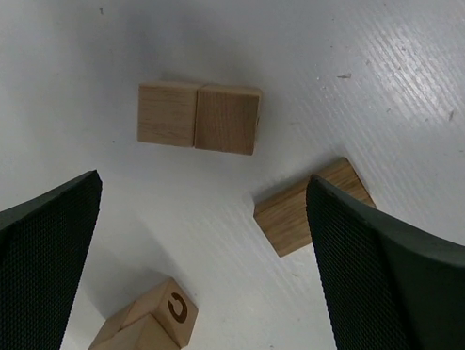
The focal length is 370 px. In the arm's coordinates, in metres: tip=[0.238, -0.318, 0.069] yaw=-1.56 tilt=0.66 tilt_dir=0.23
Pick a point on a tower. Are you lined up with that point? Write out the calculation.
Tower: at (147, 335)
Where the gripper would land if lowered vertically: (217, 156)
Gap right in the image ≈ -0.035 m
Gap up in the image ≈ -0.099 m
Image right, in the arm's axes = (cos(yaw), sin(yaw)) = (cos(-1.56), sin(-1.56)) = (0.011, -1.000)
Image up, in the arm's axes = (-sin(yaw), cos(yaw)) = (1.000, 0.011)
Move = gap right × image right + gap up × image up = -0.035 × (0.011, -1.000) + (-0.099) × (1.000, 0.011) = (-0.099, 0.034) m
Goal = tip + move = (0.238, -0.318) + (-0.099, 0.034) = (0.139, -0.284) m
Length of the move = √((-0.099)² + 0.034²) = 0.105 m
Lined up (within 0.02 m)? 0.105 ≥ 0.02, so no
